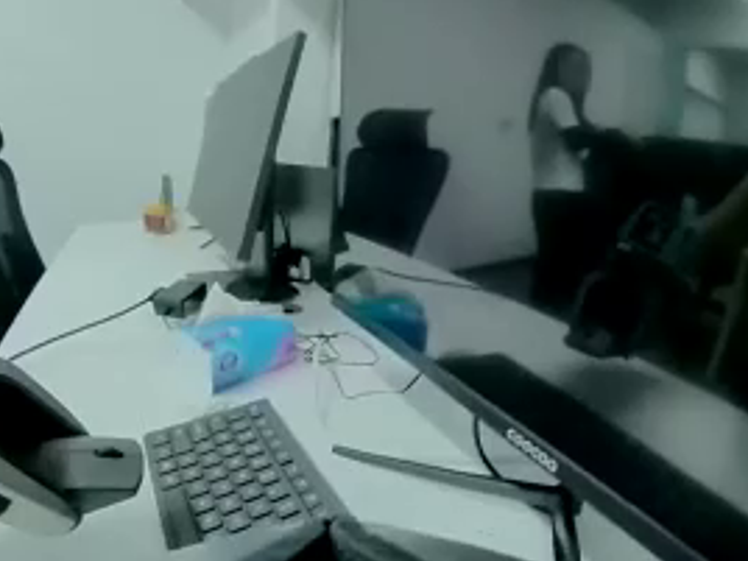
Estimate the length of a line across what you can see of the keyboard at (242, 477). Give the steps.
Real span ≈ 12.9 cm
Edges: (157, 502), (305, 459)
Span in pixels = √((305 − 157)² + (502 − 459)²) = 154 px
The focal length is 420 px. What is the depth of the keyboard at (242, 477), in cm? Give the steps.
Distance from the camera = focal length × real span / span in pixels = 420 × 12.9 / 154 = 35.2 cm
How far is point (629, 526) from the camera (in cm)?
19.2
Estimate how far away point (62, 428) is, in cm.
26.6
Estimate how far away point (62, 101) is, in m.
1.629
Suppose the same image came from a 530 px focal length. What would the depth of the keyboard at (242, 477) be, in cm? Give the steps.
Distance from the camera = focal length × real span / span in pixels = 530 × 12.9 / 154 = 44.4 cm
